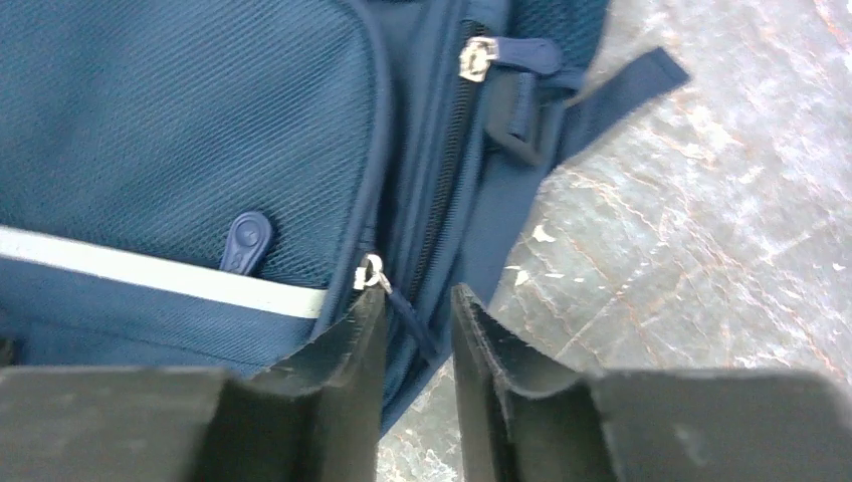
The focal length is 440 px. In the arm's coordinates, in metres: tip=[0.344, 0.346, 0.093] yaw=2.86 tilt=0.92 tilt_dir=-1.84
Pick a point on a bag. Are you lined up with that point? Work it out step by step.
Bag: at (311, 145)
Going straight down, the gripper lands at: (419, 289)
Gap right in the image ≈ -0.032 m
Gap up in the image ≈ 0.046 m
Image right, in the arm's axes = (cos(yaw), sin(yaw)) = (cos(2.86), sin(2.86)) = (-0.961, 0.278)
Image up, in the arm's axes = (-sin(yaw), cos(yaw)) = (-0.278, -0.961)
Move = gap right × image right + gap up × image up = -0.032 × (-0.961, 0.278) + 0.046 × (-0.278, -0.961) = (0.018, -0.053) m
Goal = tip + move = (0.344, 0.346) + (0.018, -0.053) = (0.362, 0.293) m
Length of the move = √(0.018² + (-0.053)²) = 0.056 m
Lined up (within 0.02 m)? 0.056 ≥ 0.02, so no
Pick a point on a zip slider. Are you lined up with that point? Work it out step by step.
Zip slider: at (527, 54)
Going straight down, the gripper lands at: (419, 289)
Gap right in the image ≈ 0.040 m
Gap up in the image ≈ 0.086 m
Image right, in the arm's axes = (cos(yaw), sin(yaw)) = (cos(2.86), sin(2.86)) = (-0.961, 0.278)
Image up, in the arm's axes = (-sin(yaw), cos(yaw)) = (-0.278, -0.961)
Move = gap right × image right + gap up × image up = 0.040 × (-0.961, 0.278) + 0.086 × (-0.278, -0.961) = (-0.062, -0.072) m
Goal = tip + move = (0.344, 0.346) + (-0.062, -0.072) = (0.282, 0.274) m
Length of the move = √((-0.062)² + (-0.072)²) = 0.095 m
Lined up (within 0.02 m)? 0.095 ≥ 0.02, so no
